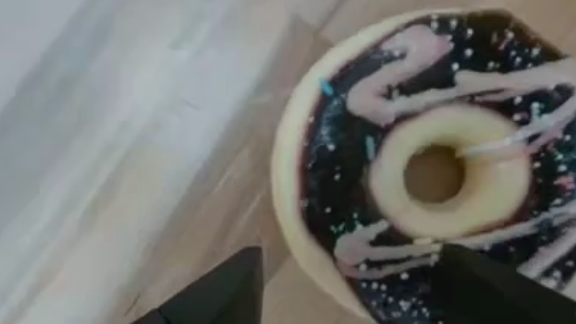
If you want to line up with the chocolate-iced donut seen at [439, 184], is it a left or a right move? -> Right
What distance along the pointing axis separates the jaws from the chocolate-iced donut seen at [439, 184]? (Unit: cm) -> About 1.6 cm
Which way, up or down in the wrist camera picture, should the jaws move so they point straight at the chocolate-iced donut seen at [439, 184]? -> Up
